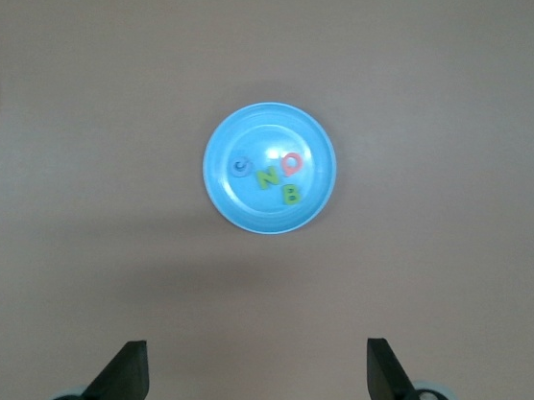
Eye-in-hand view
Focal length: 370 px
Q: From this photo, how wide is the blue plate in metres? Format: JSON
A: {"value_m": 0.198}
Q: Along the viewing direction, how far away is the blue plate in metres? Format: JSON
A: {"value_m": 0.575}
